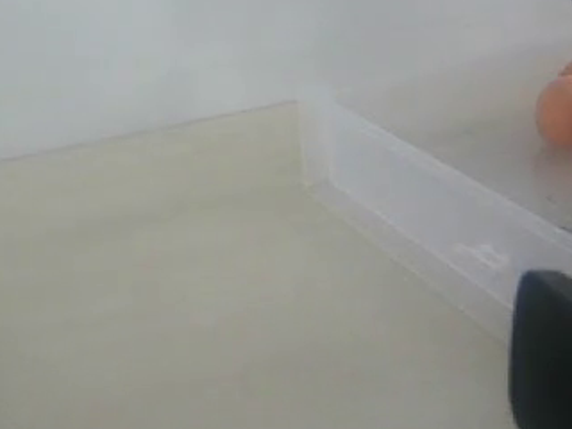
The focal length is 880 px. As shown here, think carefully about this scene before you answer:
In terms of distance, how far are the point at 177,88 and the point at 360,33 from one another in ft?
0.496

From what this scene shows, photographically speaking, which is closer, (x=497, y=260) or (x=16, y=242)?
(x=497, y=260)

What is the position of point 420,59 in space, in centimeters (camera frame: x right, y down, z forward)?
(11.1, -12.7, 72.0)

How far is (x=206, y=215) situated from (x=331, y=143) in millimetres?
96

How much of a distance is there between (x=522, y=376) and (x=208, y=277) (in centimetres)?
39.7

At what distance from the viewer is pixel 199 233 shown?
551 millimetres

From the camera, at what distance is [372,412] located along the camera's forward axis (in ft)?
1.334

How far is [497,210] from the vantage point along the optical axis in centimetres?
41.8

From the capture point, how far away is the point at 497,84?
0.648m

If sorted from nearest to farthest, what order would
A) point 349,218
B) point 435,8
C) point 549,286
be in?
point 549,286, point 349,218, point 435,8

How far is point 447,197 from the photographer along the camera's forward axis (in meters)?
0.456

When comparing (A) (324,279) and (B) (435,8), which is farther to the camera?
(B) (435,8)

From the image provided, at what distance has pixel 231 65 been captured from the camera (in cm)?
66.8

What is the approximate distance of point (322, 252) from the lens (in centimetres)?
52.0

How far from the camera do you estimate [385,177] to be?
0.502m

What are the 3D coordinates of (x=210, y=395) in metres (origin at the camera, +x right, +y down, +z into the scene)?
(-0.036, 0.085, 0.424)

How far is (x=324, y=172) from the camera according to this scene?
560mm

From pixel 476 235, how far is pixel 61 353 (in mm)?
220

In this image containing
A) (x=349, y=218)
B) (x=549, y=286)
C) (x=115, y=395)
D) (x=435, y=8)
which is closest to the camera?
(x=549, y=286)

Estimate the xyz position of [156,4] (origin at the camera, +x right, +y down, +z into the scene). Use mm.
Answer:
(-94, -152, 623)

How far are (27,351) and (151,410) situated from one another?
3.42 inches

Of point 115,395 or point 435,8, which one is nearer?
point 115,395

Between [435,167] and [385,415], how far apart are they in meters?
0.127
